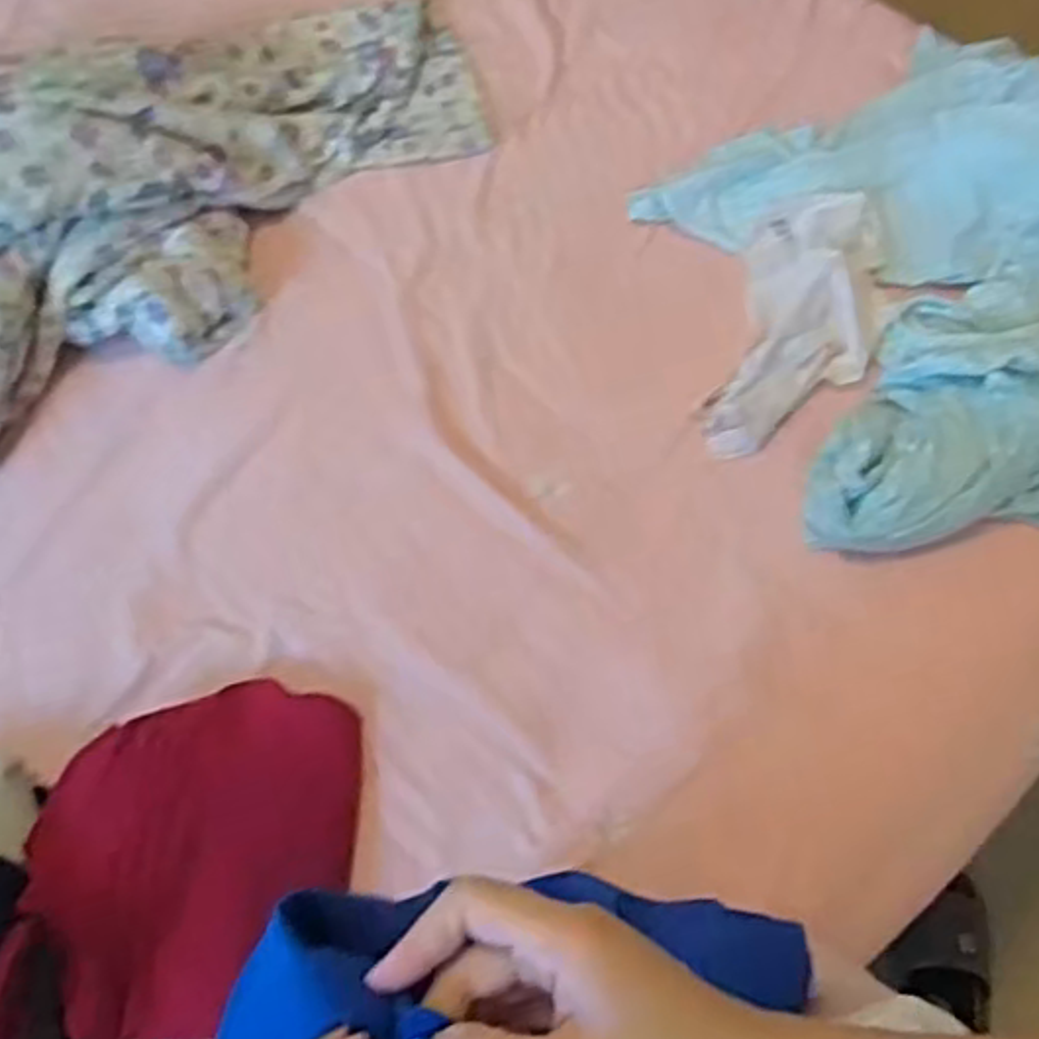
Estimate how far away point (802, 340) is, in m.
1.018
